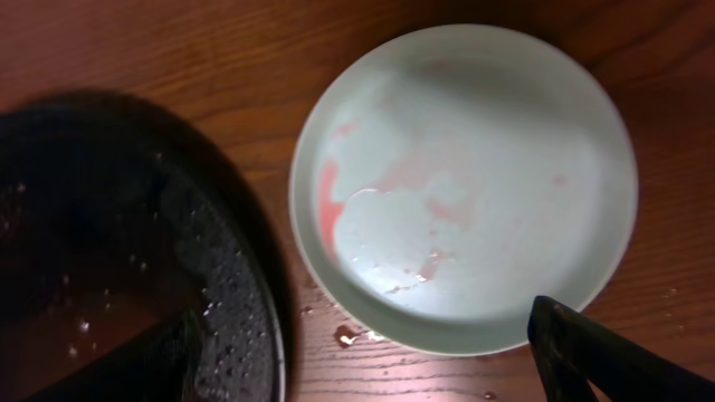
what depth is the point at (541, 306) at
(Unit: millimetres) 89 millimetres.
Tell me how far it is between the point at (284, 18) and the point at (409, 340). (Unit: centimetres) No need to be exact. 22 centimetres.
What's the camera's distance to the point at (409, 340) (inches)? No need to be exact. 9 inches.
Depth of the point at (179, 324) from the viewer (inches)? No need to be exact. 3 inches.
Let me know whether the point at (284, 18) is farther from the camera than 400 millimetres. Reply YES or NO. NO.
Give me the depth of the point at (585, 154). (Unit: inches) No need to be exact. 8 inches.
